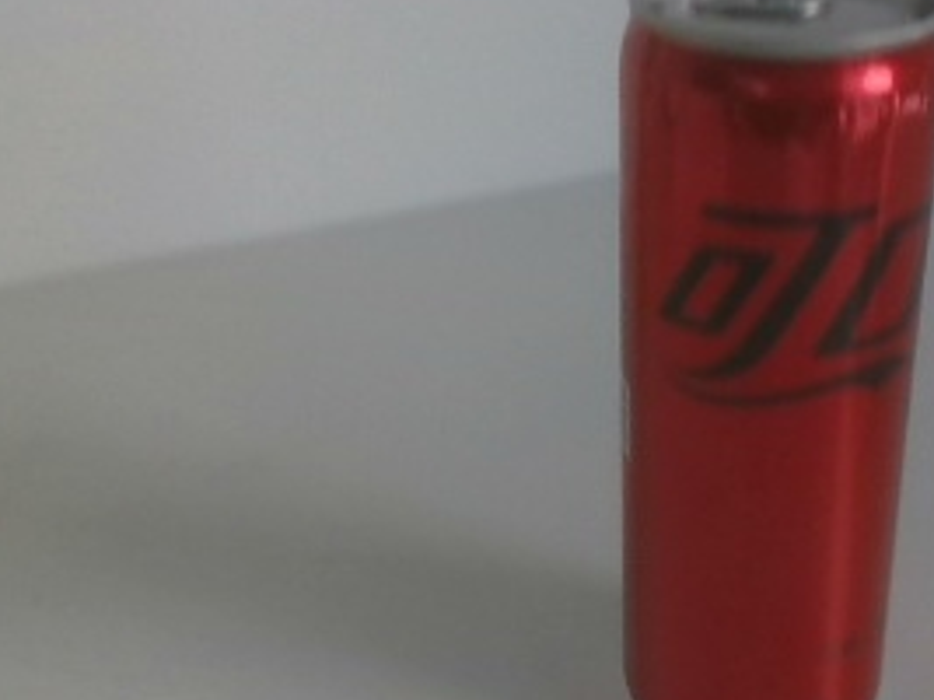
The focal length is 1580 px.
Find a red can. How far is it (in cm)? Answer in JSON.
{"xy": [785, 47], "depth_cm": 24.4}
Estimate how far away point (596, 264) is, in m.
0.556
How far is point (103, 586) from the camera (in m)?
0.388
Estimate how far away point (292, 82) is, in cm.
53.7
